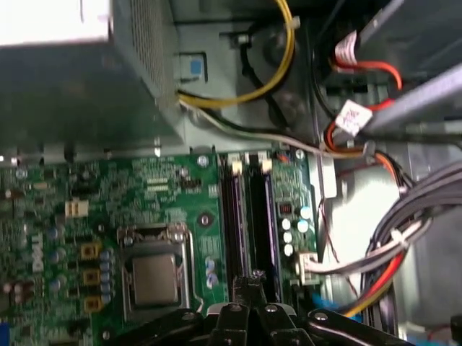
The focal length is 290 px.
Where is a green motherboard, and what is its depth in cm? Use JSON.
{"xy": [87, 209], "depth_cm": 20.7}
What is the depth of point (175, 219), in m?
0.210
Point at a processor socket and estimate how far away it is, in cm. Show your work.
Pixel: (153, 277)
Opposite edges: (153, 255), (157, 305)
Size in pixels = √((157 - 153)² + (305 - 255)²) = 50 px
Real size ≈ 3.4 cm
Depth = focal length × real size / size in pixels = 290 × 3.4 / 50 = 19.7 cm
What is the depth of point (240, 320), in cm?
9.6
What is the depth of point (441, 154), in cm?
17.0
